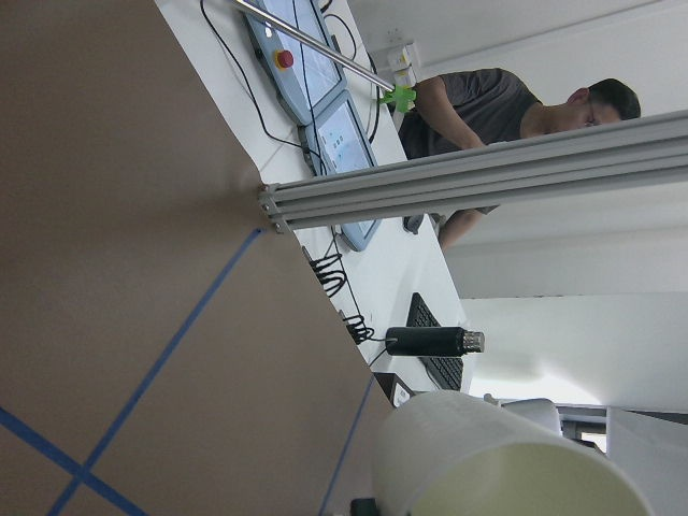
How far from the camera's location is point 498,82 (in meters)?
1.576

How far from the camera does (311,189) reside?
2.038 feet

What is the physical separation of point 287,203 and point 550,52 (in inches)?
81.38

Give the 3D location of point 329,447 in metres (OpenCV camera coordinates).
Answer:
(-0.024, 0.292, 0.781)

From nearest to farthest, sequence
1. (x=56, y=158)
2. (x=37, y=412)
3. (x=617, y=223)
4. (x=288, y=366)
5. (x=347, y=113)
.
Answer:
(x=37, y=412) < (x=56, y=158) < (x=288, y=366) < (x=347, y=113) < (x=617, y=223)

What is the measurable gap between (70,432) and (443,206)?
0.433m

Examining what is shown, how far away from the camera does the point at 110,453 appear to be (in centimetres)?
46.2

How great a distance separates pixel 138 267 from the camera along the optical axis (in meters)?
0.502

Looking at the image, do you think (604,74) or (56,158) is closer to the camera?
(56,158)

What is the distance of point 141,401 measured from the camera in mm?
495

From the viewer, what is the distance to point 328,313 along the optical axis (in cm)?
80.2

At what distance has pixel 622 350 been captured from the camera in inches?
95.27

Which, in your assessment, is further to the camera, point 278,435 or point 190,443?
point 278,435

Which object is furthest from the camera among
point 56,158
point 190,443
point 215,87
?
point 215,87

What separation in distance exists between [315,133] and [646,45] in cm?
188.5

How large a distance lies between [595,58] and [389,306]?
1.710 m

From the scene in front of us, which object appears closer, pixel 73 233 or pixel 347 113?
pixel 73 233

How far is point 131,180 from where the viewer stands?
0.503 m

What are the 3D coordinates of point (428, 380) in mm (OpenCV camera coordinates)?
(237, 337, 1415)

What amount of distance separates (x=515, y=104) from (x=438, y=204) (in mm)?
1184

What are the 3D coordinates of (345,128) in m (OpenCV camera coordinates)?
(0.002, -0.277, 1.047)

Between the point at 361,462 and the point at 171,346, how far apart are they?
0.472 meters

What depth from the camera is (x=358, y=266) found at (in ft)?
3.665
